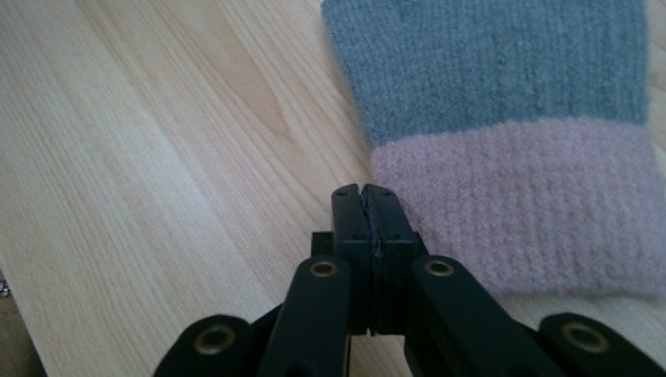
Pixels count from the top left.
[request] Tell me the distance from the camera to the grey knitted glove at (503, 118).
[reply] 4.6 inches
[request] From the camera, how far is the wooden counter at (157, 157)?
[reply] 5.3 inches
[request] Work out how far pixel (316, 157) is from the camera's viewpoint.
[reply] 5.0 inches
